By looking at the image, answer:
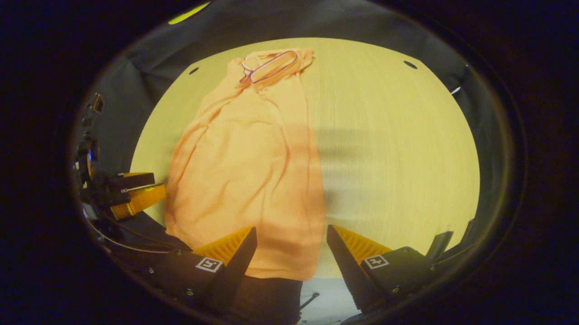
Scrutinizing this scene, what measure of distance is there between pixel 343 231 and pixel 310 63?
373 mm

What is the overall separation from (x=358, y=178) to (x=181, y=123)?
388 mm

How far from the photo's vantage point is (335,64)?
0.251 meters

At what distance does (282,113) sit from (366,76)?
0.217m

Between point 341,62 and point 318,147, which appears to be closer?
point 318,147

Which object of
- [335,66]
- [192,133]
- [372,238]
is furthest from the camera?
[335,66]

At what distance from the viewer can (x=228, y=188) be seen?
18.7 cm

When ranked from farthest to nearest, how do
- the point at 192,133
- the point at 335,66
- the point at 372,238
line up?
1. the point at 335,66
2. the point at 192,133
3. the point at 372,238

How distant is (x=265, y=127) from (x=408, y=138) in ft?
0.749

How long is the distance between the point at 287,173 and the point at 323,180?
0.047 metres

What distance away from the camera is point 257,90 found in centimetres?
23.9

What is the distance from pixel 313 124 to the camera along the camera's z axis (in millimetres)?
206

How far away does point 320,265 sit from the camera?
14.5cm

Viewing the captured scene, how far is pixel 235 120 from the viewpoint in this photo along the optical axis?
8.74 inches

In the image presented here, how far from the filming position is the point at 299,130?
201 millimetres

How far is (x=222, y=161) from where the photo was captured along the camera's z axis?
200 millimetres

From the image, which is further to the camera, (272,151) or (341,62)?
(341,62)

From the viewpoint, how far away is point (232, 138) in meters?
0.210

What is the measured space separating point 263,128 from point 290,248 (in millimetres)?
193

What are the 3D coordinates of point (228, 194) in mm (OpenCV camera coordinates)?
(-85, 44, 185)

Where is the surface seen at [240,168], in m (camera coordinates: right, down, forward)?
(-0.068, 0.003, 0.194)

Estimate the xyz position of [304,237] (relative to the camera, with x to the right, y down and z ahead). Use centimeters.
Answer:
(1.8, 9.9, 15.9)

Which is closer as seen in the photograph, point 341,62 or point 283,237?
point 283,237
